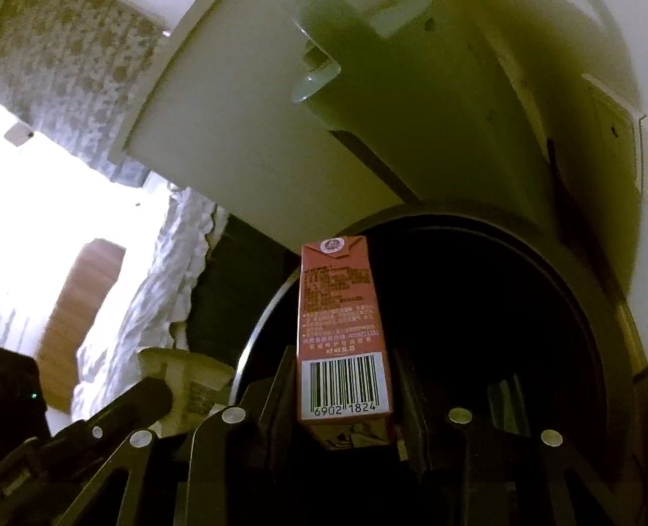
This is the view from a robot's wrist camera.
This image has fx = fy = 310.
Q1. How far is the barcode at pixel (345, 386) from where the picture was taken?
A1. 9.8 cm

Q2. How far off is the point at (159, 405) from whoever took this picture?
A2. 11.4 cm

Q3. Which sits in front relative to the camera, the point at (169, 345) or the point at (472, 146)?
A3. the point at (472, 146)

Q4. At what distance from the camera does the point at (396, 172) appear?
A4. 28.4 cm

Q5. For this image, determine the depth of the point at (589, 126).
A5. 22.8 cm

